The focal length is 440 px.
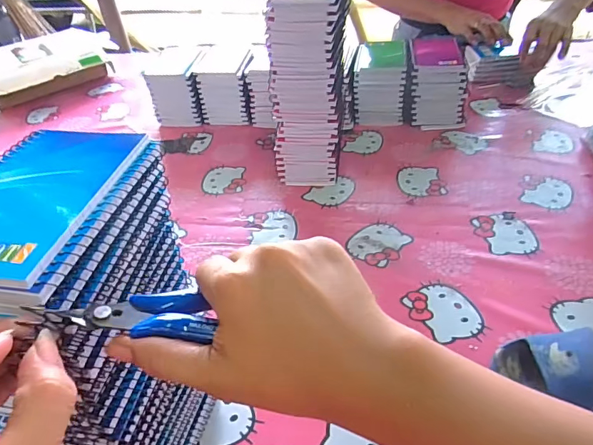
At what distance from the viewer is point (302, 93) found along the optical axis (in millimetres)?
622

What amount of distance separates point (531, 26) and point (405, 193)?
0.48 m

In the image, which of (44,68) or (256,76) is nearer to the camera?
(256,76)

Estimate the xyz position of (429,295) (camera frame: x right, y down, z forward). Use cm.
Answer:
(15.9, 8.7, 52.7)

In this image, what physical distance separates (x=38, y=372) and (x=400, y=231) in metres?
0.51

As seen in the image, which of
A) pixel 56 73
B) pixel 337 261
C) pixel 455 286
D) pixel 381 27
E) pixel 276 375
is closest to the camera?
pixel 276 375

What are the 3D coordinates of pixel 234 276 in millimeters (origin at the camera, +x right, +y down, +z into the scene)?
(-27, 23, 189)

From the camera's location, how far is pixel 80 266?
0.717 feet

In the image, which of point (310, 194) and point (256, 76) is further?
point (256, 76)

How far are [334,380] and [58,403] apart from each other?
11.0 centimetres

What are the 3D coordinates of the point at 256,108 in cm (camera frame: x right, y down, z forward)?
(-7.7, -22.0, 84.3)

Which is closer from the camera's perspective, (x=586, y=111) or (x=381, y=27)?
(x=586, y=111)

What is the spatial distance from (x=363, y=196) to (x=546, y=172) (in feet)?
0.97

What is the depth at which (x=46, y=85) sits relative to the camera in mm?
995

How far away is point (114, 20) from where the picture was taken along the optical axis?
1459 mm

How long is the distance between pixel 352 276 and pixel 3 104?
1.05m

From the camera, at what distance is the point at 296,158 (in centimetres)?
68.8

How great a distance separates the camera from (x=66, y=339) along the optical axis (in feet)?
0.70

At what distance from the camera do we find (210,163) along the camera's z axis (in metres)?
0.79

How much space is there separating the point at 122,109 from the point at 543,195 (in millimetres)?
858

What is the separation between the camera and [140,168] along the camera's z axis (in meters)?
0.27

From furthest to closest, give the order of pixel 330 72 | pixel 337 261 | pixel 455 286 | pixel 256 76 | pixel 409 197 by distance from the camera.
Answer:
pixel 256 76 > pixel 409 197 > pixel 330 72 > pixel 455 286 > pixel 337 261

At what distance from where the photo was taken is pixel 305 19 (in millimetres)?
563
